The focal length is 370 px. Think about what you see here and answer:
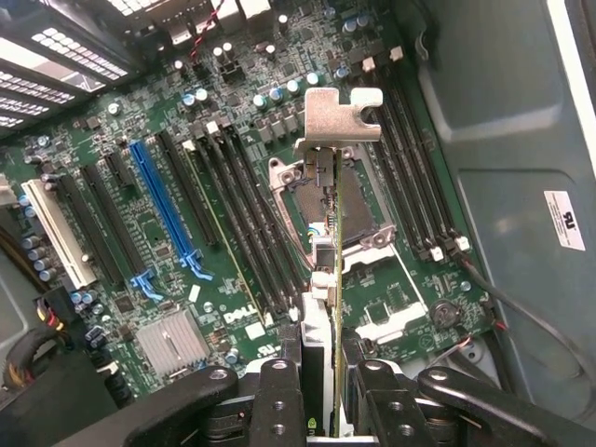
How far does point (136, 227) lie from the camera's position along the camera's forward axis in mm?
281

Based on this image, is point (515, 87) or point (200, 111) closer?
point (515, 87)

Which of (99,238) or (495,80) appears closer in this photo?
(495,80)

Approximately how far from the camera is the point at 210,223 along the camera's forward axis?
0.280 m

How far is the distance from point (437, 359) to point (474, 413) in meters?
0.213

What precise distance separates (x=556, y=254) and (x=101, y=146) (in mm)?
303

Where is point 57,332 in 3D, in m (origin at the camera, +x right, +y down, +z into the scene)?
(-0.162, 0.071, 0.244)

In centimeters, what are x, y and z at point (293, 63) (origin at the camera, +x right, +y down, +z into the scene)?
(-0.2, -11.9, 26.4)

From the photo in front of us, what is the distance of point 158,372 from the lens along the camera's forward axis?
29.2 cm

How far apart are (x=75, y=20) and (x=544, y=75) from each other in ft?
0.721

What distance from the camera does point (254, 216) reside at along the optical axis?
0.909ft

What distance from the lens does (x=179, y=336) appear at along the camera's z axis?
0.940 ft

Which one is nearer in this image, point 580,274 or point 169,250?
point 580,274

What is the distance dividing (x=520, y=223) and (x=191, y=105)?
0.229m

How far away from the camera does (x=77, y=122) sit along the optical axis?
0.268 meters

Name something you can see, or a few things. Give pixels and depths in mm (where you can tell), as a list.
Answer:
- CPU socket (365, 219): 280 mm
- silvery bracket (340, 115)
- motherboard (187, 234): 281 mm

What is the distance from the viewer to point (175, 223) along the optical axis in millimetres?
272

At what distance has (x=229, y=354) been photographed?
295 millimetres
